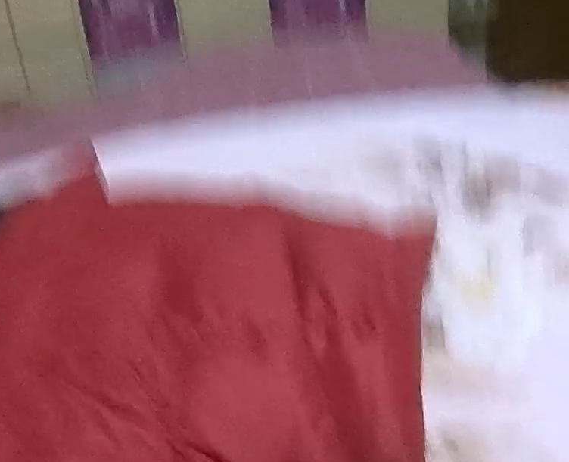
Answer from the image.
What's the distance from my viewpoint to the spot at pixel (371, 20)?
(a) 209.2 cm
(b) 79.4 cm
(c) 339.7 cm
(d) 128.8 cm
a
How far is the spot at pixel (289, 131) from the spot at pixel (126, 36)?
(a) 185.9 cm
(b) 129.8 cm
a
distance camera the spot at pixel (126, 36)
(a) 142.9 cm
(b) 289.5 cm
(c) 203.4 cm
c
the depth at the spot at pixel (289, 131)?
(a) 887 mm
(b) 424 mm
b
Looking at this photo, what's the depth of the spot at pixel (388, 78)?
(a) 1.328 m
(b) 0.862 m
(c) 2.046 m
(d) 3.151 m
a
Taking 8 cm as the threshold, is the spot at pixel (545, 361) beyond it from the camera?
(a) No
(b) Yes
b
